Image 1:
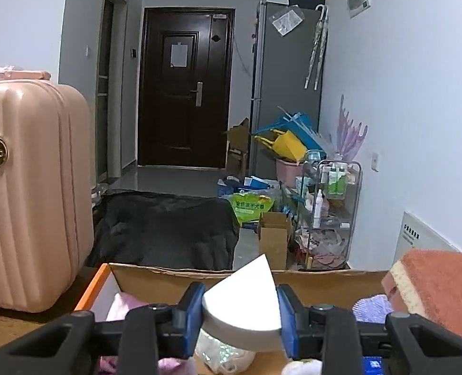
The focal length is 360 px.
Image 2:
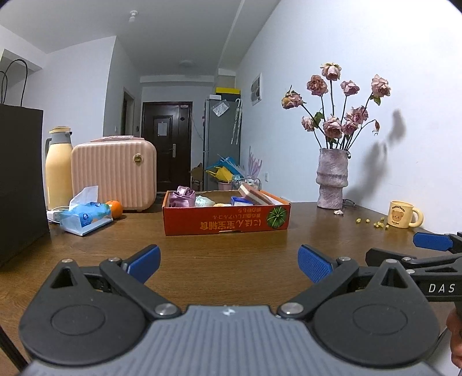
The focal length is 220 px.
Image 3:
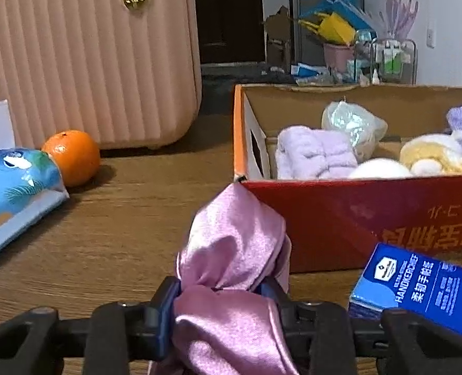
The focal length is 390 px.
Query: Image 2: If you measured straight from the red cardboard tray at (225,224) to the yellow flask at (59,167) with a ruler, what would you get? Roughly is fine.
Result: The distance is about 0.6 meters.
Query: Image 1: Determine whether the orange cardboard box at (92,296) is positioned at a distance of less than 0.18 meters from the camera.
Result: no
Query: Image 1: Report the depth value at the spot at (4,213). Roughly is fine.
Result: About 0.3 meters.
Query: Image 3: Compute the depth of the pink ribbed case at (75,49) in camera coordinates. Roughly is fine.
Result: It's roughly 0.4 meters from the lens.
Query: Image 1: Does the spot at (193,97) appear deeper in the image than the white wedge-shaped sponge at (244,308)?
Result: yes
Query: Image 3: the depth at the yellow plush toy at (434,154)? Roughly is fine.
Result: Around 0.3 meters.
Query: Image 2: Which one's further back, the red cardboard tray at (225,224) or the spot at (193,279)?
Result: The red cardboard tray at (225,224).
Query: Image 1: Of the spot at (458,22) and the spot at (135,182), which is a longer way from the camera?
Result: The spot at (135,182), I'd say.
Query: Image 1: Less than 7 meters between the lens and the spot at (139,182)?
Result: yes
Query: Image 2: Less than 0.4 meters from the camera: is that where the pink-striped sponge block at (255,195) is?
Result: no
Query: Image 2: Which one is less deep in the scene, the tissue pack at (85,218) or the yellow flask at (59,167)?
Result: The tissue pack, I think.
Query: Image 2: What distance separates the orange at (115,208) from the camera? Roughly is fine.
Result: It's about 0.6 meters away.
